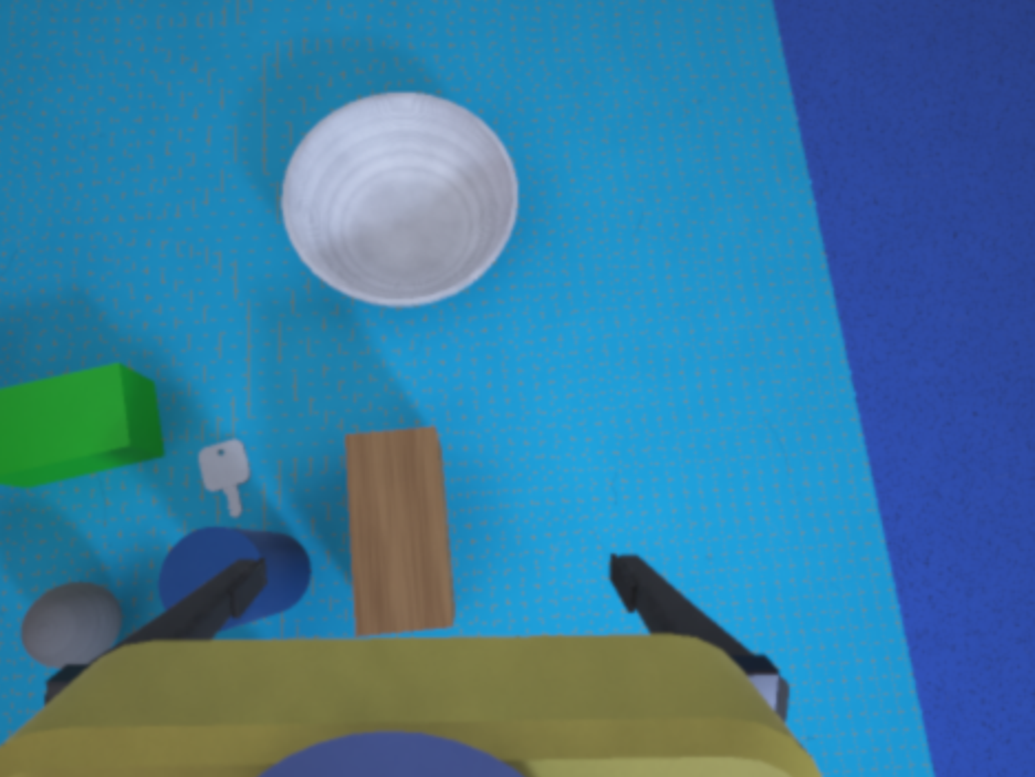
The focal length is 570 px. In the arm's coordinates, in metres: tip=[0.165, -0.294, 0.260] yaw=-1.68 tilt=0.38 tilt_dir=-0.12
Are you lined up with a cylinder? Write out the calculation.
Cylinder: at (226, 547)
Going straight down, the gripper lands at: (454, 560)
Offset right in the image ≈ -0.098 m
Offset up in the image ≈ 0.007 m
Image right, in the arm's axes = (cos(yaw), sin(yaw)) = (cos(-1.68), sin(-1.68)) = (-0.109, -0.994)
Image up, in the arm's axes = (-sin(yaw), cos(yaw)) = (0.994, -0.109)
Move = offset right * image right + offset up * image up = -0.098 * (-0.109, -0.994) + 0.007 * (0.994, -0.109) = (0.018, 0.097) m
Goal = tip + move = (0.165, -0.294) + (0.018, 0.097) = (0.183, -0.197) m
Distance to move = sqrt(0.018^2 + 0.097^2) = 0.099 m
Lined up (within 0.02 m)? 0.099 >= 0.02, so no
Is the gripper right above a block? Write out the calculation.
Block: at (399, 532)
Going straight down, the gripper lands at: (454, 560)
Offset right in the image ≈ -0.024 m
Offset up in the image ≈ 0.015 m
Image right, in the arm's axes = (cos(yaw), sin(yaw)) = (cos(-1.68), sin(-1.68)) = (-0.109, -0.994)
Image up, in the arm's axes = (-sin(yaw), cos(yaw)) = (0.994, -0.109)
Move = offset right * image right + offset up * image up = -0.024 * (-0.109, -0.994) + 0.015 * (0.994, -0.109) = (0.018, 0.022) m
Goal = tip + move = (0.165, -0.294) + (0.018, 0.022) = (0.183, -0.272) m
Distance to move = sqrt(0.018^2 + 0.022^2) = 0.028 m
Lined up (within 0.02 m)? 0.028 >= 0.02, so no
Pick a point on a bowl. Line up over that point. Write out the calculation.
Bowl: at (399, 198)
Going straight down, the gripper lands at: (454, 560)
Offset right in the image ≈ -0.034 m
Offset up in the image ≈ 0.227 m
Image right, in the arm's axes = (cos(yaw), sin(yaw)) = (cos(-1.68), sin(-1.68)) = (-0.109, -0.994)
Image up, in the arm's axes = (-sin(yaw), cos(yaw)) = (0.994, -0.109)
Move = offset right * image right + offset up * image up = -0.034 * (-0.109, -0.994) + 0.227 * (0.994, -0.109) = (0.229, 0.009) m
Goal = tip + move = (0.165, -0.294) + (0.229, 0.009) = (0.394, -0.285) m
Distance to move = sqrt(0.229^2 + 0.009^2) = 0.229 m
Lined up already (within 0.02 m)? 0.229 >= 0.02, so no
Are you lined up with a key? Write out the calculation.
Key: at (226, 470)
Going straight down, the gripper lands at: (454, 560)
Offset right in the image ≈ -0.132 m
Offset up in the image ≈ 0.053 m
Image right, in the arm's axes = (cos(yaw), sin(yaw)) = (cos(-1.68), sin(-1.68)) = (-0.109, -0.994)
Image up, in the arm's axes = (-sin(yaw), cos(yaw)) = (0.994, -0.109)
Move = offset right * image right + offset up * image up = -0.132 * (-0.109, -0.994) + 0.053 * (0.994, -0.109) = (0.067, 0.125) m
Goal = tip + move = (0.165, -0.294) + (0.067, 0.125) = (0.232, -0.169) m
Distance to move = sqrt(0.067^2 + 0.125^2) = 0.142 m
Lined up (within 0.02 m)? 0.142 >= 0.02, so no
